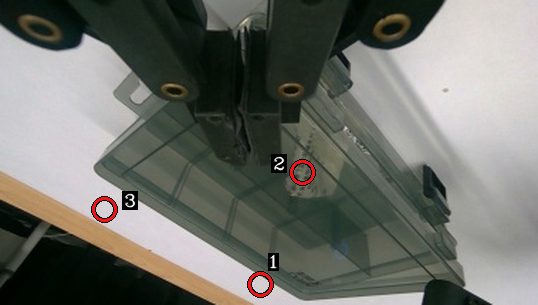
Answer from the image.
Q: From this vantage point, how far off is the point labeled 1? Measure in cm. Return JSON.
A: {"estimate_cm": 36}
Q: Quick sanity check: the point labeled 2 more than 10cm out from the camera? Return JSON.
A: {"estimate": true}
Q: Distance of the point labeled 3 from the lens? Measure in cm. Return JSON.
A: {"estimate_cm": 29}
